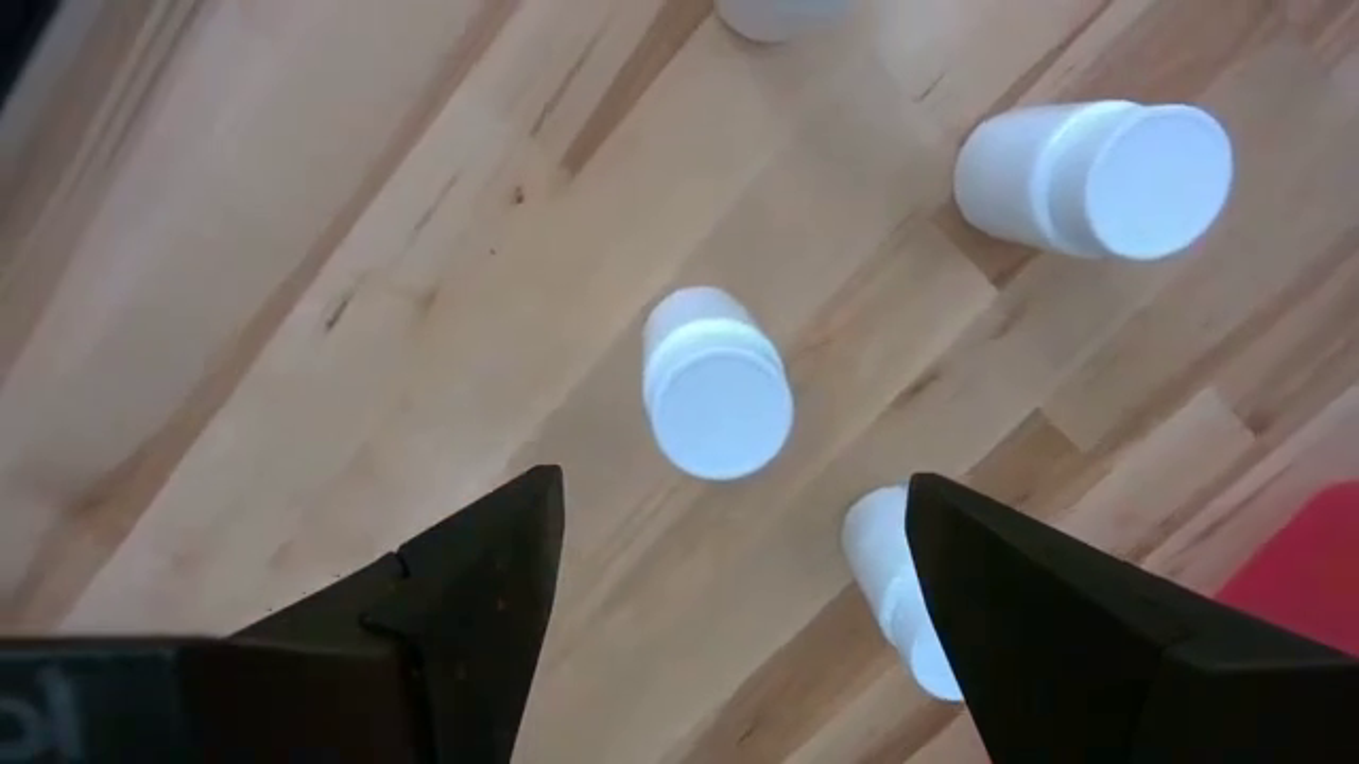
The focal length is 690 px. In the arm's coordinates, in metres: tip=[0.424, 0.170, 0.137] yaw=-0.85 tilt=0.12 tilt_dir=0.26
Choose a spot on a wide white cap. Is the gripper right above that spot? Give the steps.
Wide white cap: at (714, 383)
Going straight down, the gripper lands at: (713, 404)
Offset right in the image ≈ 0.000 m
Offset up in the image ≈ 0.006 m
Image right, in the arm's axes = (cos(yaw), sin(yaw)) = (cos(-0.85), sin(-0.85)) = (0.660, -0.751)
Image up, in the arm's axes = (-sin(yaw), cos(yaw)) = (0.751, 0.660)
Move = offset right × image right + offset up × image up = 0.000 × (0.660, -0.751) + 0.006 × (0.751, 0.660) = (0.005, 0.004) m
Goal = tip + move = (0.424, 0.170) + (0.005, 0.004) = (0.429, 0.174) m
Distance to move = √(0.005² + 0.004²) = 0.006 m
Lined up (within 0.02 m)? 0.006 < 0.02, so yes
